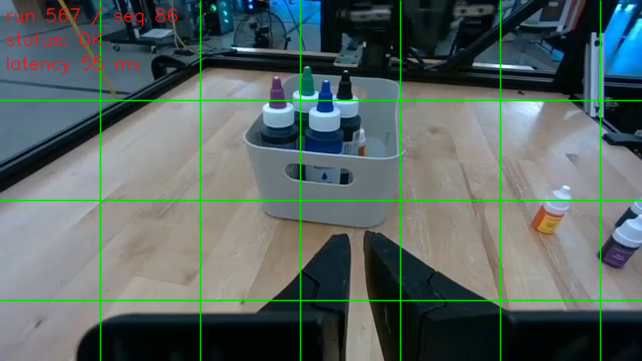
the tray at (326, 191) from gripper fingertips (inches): 7
